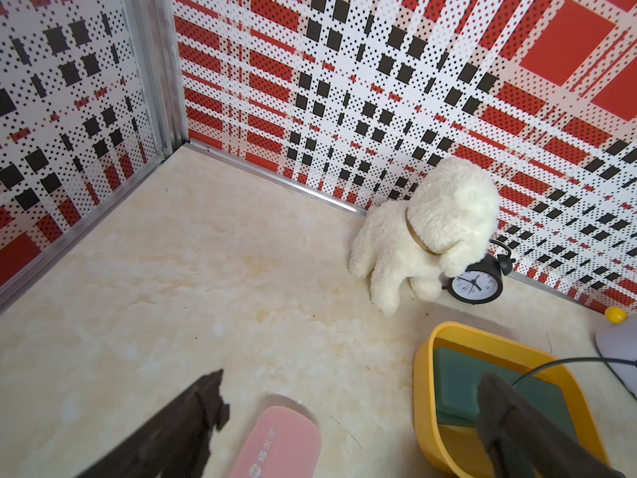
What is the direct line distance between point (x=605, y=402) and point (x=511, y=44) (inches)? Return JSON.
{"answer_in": 22.1}
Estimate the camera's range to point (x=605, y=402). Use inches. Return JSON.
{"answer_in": 16.1}
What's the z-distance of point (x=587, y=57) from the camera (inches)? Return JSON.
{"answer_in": 11.8}
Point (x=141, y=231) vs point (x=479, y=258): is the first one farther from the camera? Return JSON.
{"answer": true}
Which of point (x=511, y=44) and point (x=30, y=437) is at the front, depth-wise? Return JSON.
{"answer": "point (x=30, y=437)"}
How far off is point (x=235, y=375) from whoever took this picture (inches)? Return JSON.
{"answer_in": 12.8}
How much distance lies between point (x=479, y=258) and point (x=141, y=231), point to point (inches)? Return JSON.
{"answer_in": 17.6}
